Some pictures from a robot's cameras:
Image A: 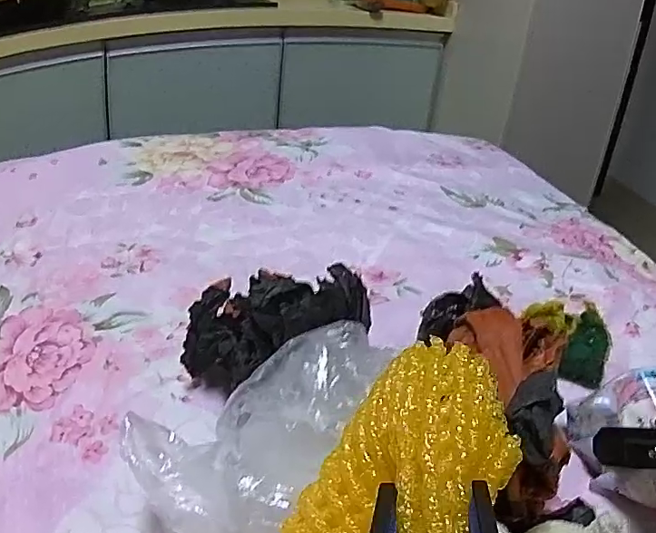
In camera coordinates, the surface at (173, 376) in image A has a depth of twenty-eight centimetres.
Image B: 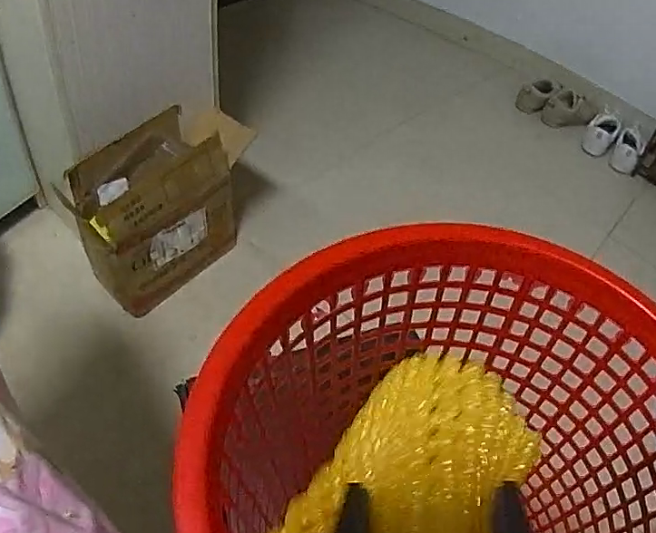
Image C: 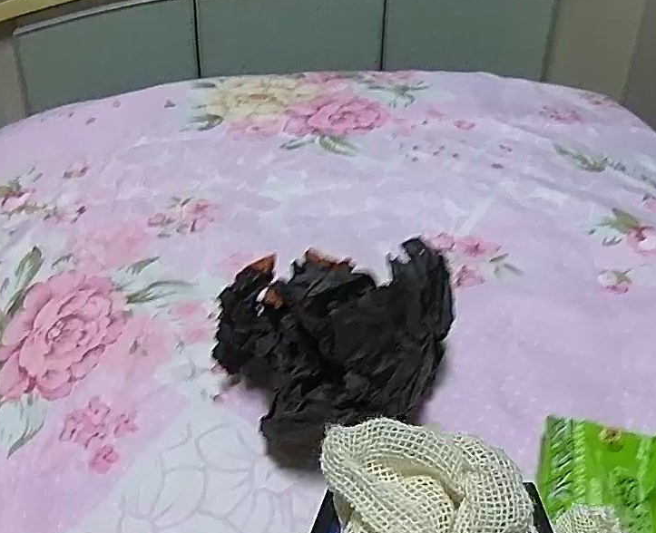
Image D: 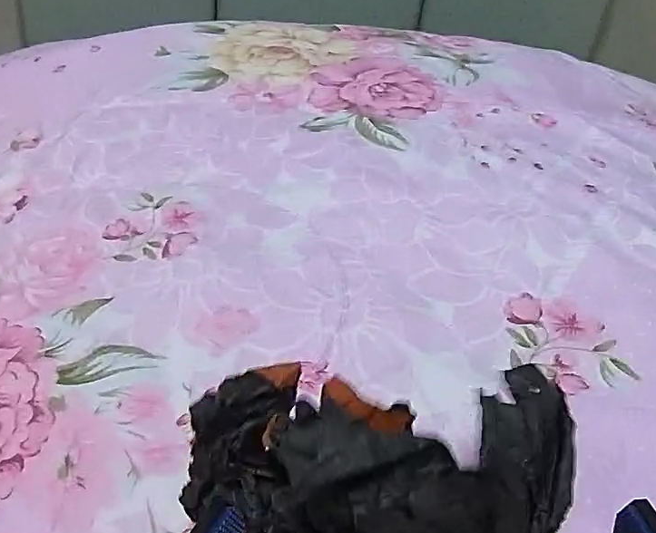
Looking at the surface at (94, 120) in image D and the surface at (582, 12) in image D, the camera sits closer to the surface at (94, 120) in image D.
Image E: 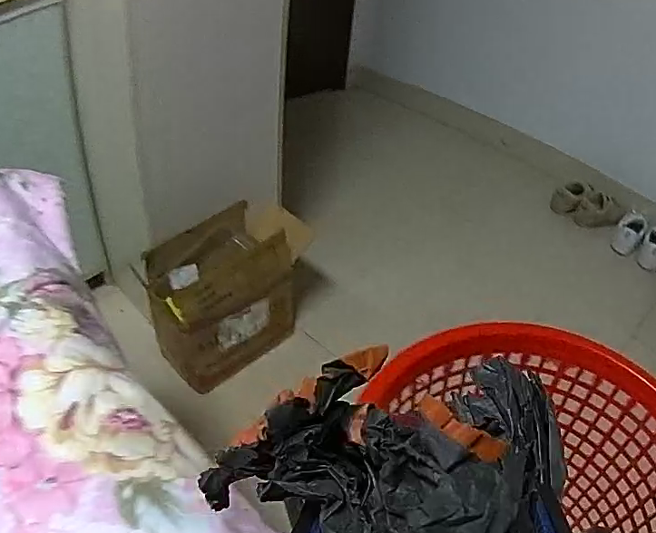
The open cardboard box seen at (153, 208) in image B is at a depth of ninety-one centimetres.
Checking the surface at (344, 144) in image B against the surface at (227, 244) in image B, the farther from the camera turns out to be the surface at (344, 144) in image B.
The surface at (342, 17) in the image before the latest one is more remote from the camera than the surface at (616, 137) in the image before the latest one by sixty-three centimetres.
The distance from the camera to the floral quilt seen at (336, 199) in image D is twenty-four centimetres.
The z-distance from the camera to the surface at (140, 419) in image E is twenty-four centimetres.
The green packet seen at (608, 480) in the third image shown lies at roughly sixteen centimetres from the camera.
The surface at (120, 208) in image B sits eighty-six centimetres from the camera.
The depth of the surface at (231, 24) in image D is thirty-nine centimetres.
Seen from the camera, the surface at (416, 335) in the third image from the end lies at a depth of eighteen centimetres.
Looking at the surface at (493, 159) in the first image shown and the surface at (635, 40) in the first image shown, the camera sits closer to the surface at (493, 159) in the first image shown.
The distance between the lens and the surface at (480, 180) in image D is twenty-six centimetres.
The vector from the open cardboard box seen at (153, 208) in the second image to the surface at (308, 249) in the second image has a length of thirty-five centimetres.
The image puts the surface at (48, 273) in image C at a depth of twenty-nine centimetres.
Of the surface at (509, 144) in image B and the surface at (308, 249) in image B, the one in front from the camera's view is the surface at (308, 249) in image B.
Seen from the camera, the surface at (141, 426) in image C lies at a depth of twenty-one centimetres.
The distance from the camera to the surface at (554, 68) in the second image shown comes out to one hundred sixty-seven centimetres.
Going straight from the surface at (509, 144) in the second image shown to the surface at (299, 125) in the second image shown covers fifty-six centimetres.
